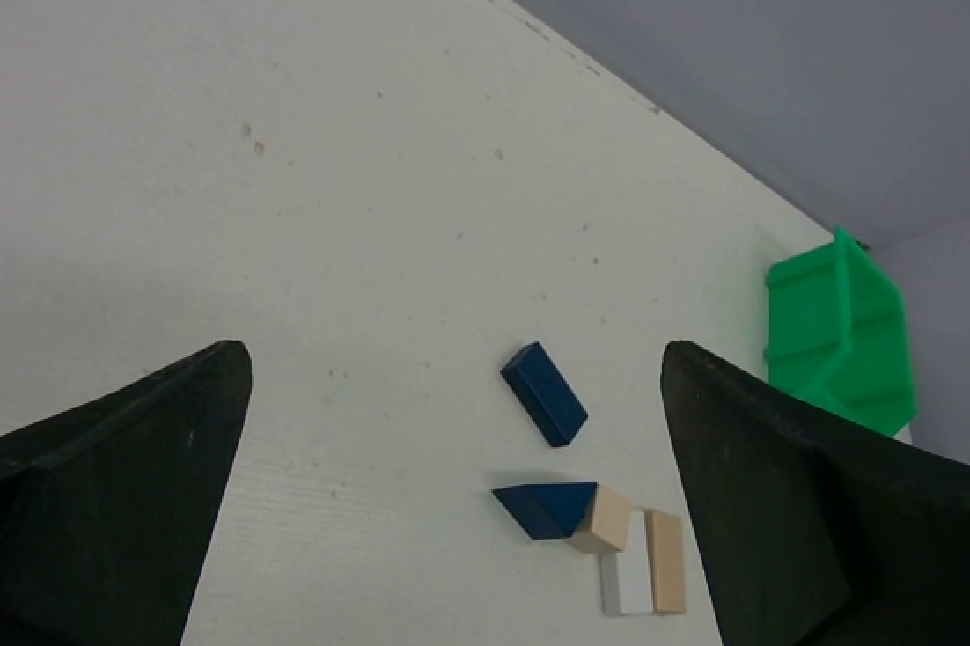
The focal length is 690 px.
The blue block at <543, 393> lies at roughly 16 inches from the camera.
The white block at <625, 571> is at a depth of 16 inches.
